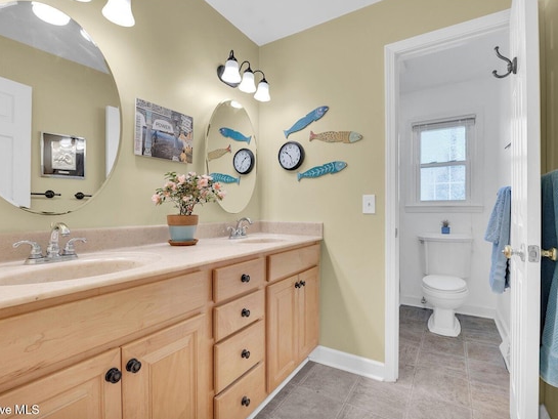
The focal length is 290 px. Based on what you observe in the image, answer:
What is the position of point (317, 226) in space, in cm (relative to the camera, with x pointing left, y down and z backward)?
(-28, 13, -210)

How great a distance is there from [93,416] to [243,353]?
2.10 feet

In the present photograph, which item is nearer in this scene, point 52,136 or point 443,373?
point 52,136

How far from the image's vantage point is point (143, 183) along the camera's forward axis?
153 cm

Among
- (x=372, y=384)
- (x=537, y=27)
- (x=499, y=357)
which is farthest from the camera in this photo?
(x=499, y=357)

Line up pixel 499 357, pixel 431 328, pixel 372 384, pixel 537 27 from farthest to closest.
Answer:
pixel 431 328
pixel 499 357
pixel 372 384
pixel 537 27

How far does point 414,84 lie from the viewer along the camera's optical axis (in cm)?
304

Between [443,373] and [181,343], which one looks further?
[443,373]

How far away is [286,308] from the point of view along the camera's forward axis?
5.41 feet

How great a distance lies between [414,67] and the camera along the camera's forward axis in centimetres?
268

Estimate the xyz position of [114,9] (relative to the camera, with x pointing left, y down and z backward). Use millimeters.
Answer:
(708, -857, -1222)

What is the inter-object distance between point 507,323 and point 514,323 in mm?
1236

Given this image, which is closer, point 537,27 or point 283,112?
point 537,27

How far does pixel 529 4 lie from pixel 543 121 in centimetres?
61

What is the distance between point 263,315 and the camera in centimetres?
146

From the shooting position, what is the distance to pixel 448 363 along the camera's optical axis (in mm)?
2024

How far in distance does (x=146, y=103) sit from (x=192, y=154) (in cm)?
39

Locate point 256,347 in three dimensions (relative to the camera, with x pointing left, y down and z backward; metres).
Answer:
(0.11, 0.68, -1.40)

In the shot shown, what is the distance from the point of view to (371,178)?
1.91 m

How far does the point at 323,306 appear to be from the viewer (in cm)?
208

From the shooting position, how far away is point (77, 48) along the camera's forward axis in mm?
1259

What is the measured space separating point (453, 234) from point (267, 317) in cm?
240

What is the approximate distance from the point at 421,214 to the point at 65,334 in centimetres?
327
